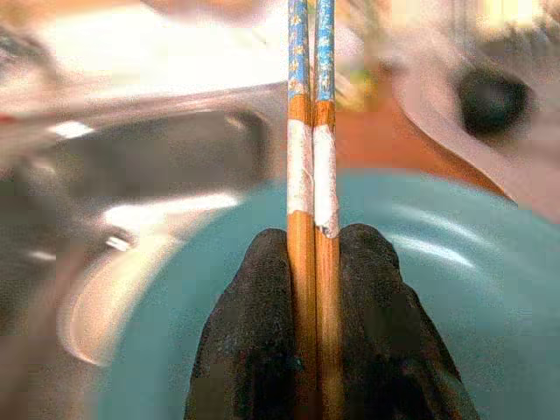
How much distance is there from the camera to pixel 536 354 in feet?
0.483

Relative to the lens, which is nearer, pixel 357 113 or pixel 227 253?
pixel 227 253

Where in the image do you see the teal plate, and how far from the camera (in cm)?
[455, 288], 17.9 cm

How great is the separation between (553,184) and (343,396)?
0.774 ft

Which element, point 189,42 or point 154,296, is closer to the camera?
point 154,296

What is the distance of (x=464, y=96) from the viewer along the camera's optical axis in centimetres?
26.3

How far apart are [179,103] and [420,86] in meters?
0.291

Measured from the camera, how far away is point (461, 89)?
271 millimetres

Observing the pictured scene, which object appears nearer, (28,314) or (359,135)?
(359,135)

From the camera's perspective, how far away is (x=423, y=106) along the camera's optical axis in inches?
12.96

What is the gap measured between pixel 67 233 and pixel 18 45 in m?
0.248

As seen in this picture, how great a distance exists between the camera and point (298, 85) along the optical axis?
0.336 feet

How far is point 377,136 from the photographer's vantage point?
33.5 cm

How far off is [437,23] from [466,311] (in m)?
0.369

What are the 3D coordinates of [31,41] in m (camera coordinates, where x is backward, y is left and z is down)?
(-0.475, 0.333, -0.224)

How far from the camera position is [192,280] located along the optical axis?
0.184 metres

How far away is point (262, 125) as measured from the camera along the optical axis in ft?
1.273

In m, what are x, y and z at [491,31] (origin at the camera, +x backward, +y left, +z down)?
(-0.319, -0.194, -0.160)
